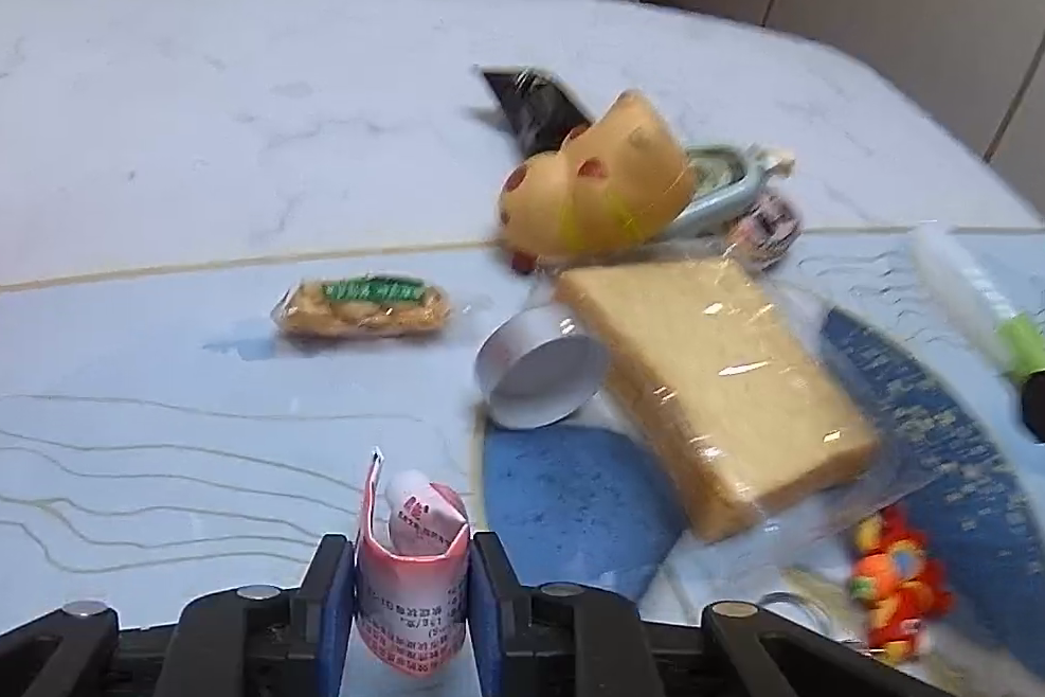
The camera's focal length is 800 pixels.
Moving the center of a region of interest from the yellow toy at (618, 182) over to the curled pink packet at (407, 597), is the horizontal move to the left or right?
=> left
If someone meant to list the yellow toy and the curled pink packet at (407, 597) from left to right but mistakenly went right to left, which would they name first, the curled pink packet at (407, 597) or the yellow toy?
=> the yellow toy
If the robot collected items in top-down order as shown in the photo, which of the yellow toy or the curled pink packet at (407, 597) would be collected earlier?
=> the yellow toy
